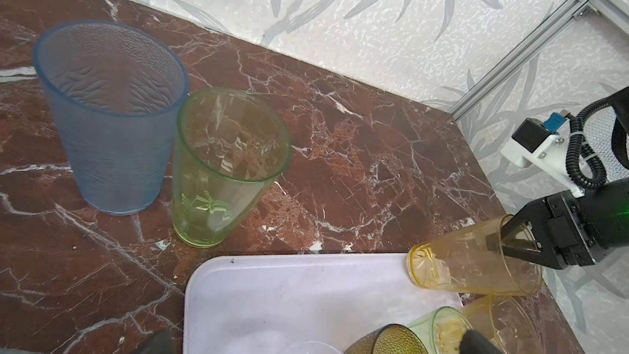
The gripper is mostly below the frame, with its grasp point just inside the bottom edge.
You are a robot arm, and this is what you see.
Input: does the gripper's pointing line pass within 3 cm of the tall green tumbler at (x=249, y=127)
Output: Nope
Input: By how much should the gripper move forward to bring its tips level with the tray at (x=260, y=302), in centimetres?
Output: ~14.8 cm
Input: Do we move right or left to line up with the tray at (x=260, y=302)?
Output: Left
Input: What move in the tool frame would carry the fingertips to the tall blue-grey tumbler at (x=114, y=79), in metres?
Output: Left 0.166 m, up 0.056 m, forward 0.181 m
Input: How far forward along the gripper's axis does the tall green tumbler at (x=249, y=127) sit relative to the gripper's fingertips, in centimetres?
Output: ~18.2 cm
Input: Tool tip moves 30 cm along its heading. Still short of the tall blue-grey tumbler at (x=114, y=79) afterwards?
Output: Nope
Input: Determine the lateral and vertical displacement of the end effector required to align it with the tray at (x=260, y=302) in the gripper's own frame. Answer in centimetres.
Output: Left 6.0 cm, down 14.4 cm
